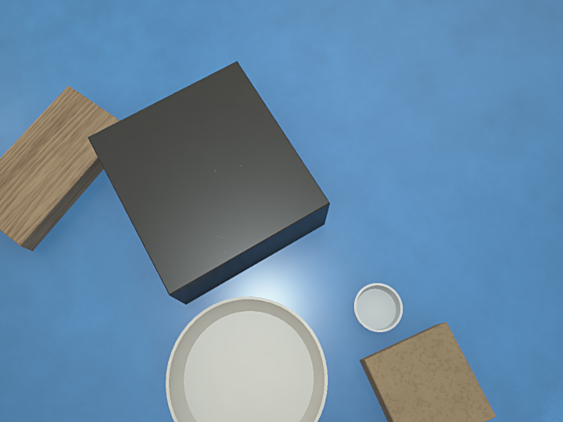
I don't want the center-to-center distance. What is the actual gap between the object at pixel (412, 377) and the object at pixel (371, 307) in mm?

11

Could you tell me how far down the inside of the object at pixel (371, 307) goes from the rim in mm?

11

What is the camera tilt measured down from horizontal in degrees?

73

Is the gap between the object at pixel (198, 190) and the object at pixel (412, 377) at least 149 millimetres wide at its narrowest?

No

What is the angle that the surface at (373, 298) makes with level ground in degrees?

0

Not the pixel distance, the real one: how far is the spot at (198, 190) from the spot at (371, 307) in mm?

162

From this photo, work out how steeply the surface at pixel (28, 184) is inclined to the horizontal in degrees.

0

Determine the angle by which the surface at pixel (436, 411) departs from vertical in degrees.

90

